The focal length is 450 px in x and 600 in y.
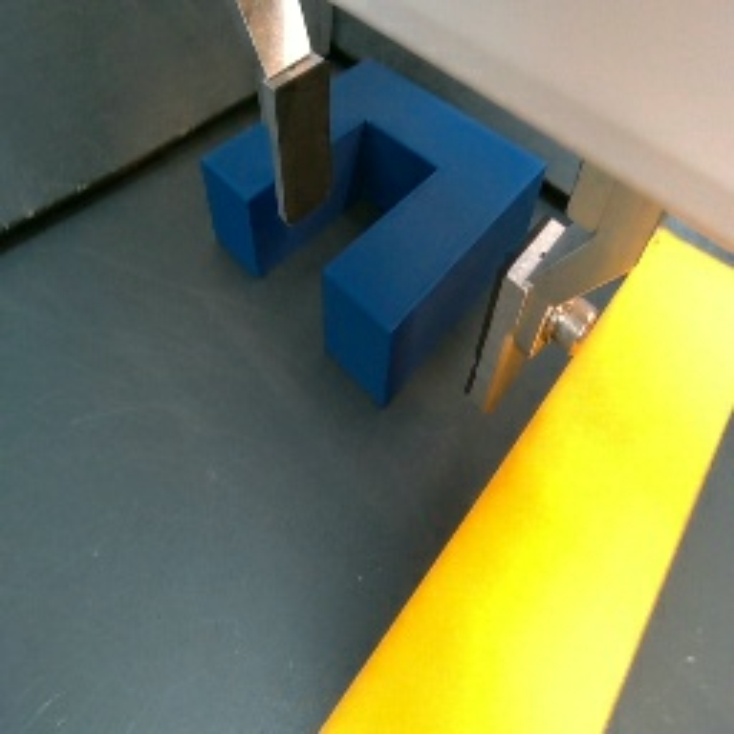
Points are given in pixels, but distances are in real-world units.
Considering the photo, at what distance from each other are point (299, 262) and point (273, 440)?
0.220 ft

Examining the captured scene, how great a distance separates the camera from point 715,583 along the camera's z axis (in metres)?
0.13

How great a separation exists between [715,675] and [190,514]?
0.15m

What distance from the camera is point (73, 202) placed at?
0.678ft

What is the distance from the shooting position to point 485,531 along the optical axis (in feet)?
0.32

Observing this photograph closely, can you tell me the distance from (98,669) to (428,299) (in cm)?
12.1

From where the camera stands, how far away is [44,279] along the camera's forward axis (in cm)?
18.2

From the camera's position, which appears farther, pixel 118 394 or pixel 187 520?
pixel 118 394

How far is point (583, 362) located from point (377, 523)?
0.226 feet

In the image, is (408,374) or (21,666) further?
(408,374)

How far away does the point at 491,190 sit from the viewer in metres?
0.17

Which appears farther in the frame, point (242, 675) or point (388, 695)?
point (242, 675)

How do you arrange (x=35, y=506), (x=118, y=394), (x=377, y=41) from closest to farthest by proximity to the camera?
1. (x=35, y=506)
2. (x=118, y=394)
3. (x=377, y=41)

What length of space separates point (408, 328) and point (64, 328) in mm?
131

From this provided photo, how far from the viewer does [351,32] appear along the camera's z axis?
0.893 ft

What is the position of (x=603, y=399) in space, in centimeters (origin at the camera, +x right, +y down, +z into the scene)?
(6.4, 0.6, 11.7)

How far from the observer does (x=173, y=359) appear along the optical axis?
0.540ft

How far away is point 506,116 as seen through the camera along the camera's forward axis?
231 millimetres

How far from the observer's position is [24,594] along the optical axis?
12.3 centimetres

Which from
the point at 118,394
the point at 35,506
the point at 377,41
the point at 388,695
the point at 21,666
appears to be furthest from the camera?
the point at 377,41

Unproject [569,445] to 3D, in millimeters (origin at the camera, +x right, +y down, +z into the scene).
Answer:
(52, 14, 109)

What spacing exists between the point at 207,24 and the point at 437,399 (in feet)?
0.62

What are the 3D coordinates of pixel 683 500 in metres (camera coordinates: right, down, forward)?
(0.075, 0.023, 0.103)
